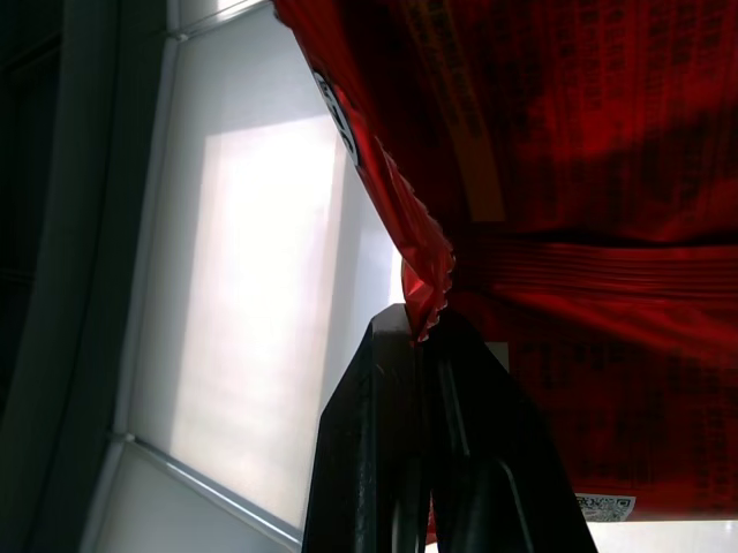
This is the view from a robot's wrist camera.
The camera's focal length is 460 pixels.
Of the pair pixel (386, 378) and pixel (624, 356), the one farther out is pixel (624, 356).
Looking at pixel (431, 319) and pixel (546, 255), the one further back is pixel (546, 255).
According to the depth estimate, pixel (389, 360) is 7.4 cm from the camera.
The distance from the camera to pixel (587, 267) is 10.2 cm.
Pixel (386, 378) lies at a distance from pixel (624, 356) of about 6.0 cm.
